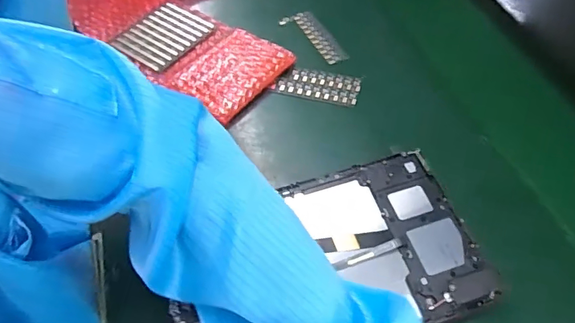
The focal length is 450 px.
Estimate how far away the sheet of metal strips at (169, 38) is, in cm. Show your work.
Edge pixels: (132, 61), (198, 11)
True size ≈ 9.8 cm
Apparent size = sqrt((198 - 132)^2 + (61 - 11)^2) = 83 px
Depth = focal length * true size / apparent size = 450 * 9.8 / 83 = 53.1 cm
